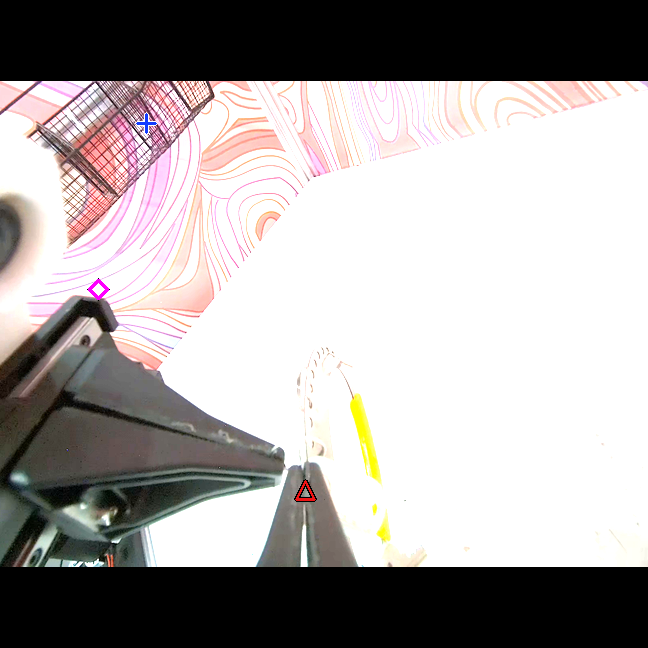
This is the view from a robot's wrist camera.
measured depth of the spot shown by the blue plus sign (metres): 0.49
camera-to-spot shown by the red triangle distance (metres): 0.08
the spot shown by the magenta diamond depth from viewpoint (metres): 0.52
